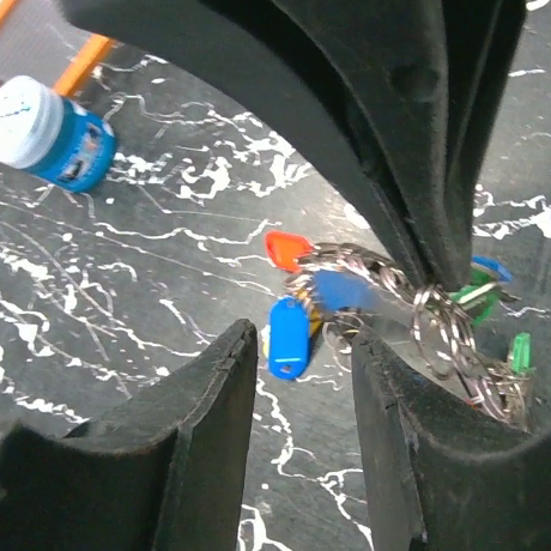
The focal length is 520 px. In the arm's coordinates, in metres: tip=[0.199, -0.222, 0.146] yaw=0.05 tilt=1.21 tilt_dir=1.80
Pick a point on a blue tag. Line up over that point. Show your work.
Blue tag: at (289, 320)
Where the gripper would land: (415, 370)
Error right in the picture ≈ -0.063 m
Error up in the picture ≈ 0.027 m
Picture right, in the arm's axes = (cos(yaw), sin(yaw)) = (cos(0.05), sin(0.05)) = (0.999, 0.050)
Picture up, in the arm's axes = (-sin(yaw), cos(yaw)) = (-0.050, 0.999)
Move = error right × picture right + error up × picture up = -0.063 × (0.999, 0.050) + 0.027 × (-0.050, 0.999) = (-0.064, 0.024) m
Goal = tip + move = (0.199, -0.222) + (-0.064, 0.024) = (0.135, -0.198) m
Distance to move = √((-0.064)² + 0.024²) = 0.068 m
Already lined up (within 0.02 m)? 0.068 ≥ 0.02, so no
